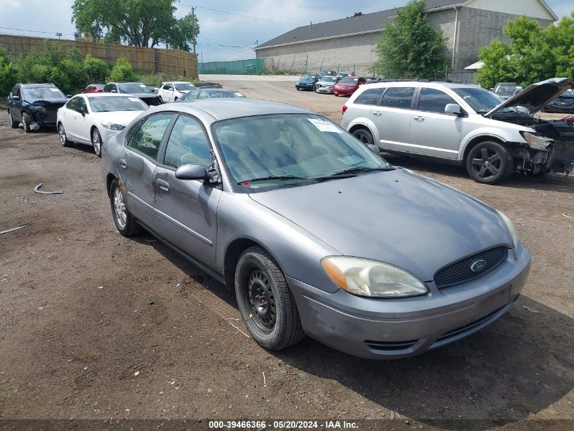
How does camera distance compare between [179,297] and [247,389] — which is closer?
[247,389]

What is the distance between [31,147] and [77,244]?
9598mm

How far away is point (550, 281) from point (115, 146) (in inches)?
186

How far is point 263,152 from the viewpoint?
12.9 ft

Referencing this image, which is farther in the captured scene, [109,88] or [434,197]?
[109,88]

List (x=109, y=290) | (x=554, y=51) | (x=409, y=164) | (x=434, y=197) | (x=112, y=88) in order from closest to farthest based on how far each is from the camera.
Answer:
(x=434, y=197) → (x=109, y=290) → (x=409, y=164) → (x=112, y=88) → (x=554, y=51)

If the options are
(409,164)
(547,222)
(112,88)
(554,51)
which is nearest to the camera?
(547,222)

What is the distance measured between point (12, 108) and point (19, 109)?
1165mm

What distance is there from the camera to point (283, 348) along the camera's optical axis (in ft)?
10.9

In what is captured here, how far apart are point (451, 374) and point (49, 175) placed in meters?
8.88

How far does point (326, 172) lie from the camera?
393 cm

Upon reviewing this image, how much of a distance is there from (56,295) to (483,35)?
46.7m

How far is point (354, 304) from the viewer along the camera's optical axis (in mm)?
2756

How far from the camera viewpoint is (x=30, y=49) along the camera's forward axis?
110 feet

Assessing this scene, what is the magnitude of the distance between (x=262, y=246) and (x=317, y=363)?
2.89 feet

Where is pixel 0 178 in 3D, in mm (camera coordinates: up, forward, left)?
(731, 9535, 5604)

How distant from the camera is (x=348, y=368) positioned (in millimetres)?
3242

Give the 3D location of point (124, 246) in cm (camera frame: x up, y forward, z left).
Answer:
(-35, 555, 185)

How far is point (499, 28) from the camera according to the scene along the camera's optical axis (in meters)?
44.2

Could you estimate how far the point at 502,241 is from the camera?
3.30 metres

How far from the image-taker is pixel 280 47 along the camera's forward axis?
2653 inches

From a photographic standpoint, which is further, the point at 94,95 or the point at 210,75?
the point at 210,75

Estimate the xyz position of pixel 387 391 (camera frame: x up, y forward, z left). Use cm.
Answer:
(-108, 299, -62)
